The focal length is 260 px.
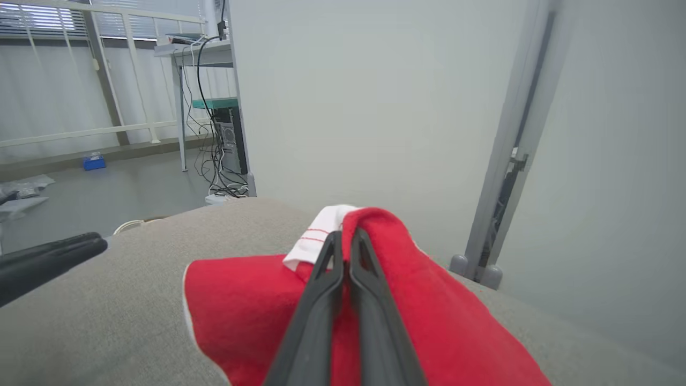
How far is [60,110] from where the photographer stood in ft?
5.08

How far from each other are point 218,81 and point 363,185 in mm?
1269

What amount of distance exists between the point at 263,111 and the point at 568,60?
867 millimetres

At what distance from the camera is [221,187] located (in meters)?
1.55

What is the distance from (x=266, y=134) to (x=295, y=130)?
0.17 metres

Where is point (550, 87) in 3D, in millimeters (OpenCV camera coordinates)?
(366, -183, 451)

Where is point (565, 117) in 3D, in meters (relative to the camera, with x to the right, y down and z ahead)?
(0.390, -0.129, 0.447)

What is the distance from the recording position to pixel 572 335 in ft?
0.95

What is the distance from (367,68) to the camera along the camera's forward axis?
65.8 centimetres

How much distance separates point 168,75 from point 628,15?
91.21 inches

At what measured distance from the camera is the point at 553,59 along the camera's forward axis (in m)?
0.44

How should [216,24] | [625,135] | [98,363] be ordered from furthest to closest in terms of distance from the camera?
[216,24] → [625,135] → [98,363]

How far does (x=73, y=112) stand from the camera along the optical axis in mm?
1595

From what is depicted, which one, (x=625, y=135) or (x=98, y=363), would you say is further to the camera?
(x=625, y=135)

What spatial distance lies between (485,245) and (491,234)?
3.2cm

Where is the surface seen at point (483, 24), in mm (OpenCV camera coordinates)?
(264, -312, 482)

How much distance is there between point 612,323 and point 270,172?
1.03m

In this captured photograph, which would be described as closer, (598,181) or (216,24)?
(598,181)

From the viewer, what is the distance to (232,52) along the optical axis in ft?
3.24

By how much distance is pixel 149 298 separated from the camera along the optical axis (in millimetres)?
308

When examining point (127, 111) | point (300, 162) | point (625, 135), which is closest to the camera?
point (625, 135)

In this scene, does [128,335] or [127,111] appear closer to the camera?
[128,335]

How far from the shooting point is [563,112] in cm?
44.7
